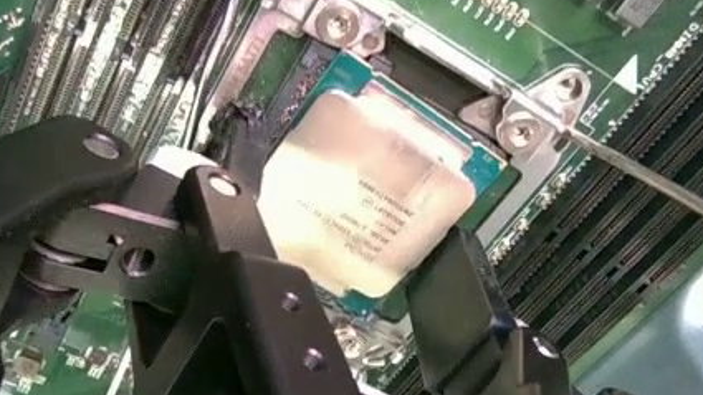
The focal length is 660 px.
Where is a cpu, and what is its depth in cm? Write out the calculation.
Position in the image: (363, 177)
Edge pixels: (292, 126), (437, 238)
Size in the image = √((437 − 292)² + (238 − 126)²) = 183 px
Real size ≈ 4.3 cm
Depth = focal length × real size ÷ size in the image = 660 × 4.3 ÷ 183 = 15.5 cm
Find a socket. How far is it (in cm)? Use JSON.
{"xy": [339, 20], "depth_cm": 13.0}
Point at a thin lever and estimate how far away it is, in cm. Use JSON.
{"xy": [702, 204], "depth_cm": 15.2}
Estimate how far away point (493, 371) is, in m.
0.120
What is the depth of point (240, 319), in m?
0.083
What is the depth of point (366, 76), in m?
0.137
